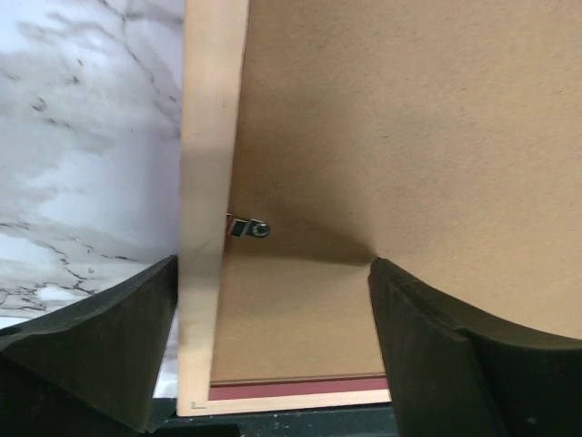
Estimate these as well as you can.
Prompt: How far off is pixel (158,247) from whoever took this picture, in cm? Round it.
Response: 15 cm

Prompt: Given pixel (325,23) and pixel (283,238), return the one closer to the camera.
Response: Pixel (325,23)

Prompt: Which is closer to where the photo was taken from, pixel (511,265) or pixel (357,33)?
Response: Pixel (357,33)

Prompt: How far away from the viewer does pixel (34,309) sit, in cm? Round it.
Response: 16 cm

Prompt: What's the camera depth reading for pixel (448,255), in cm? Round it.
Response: 16 cm

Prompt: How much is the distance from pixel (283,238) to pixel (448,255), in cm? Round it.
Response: 8 cm

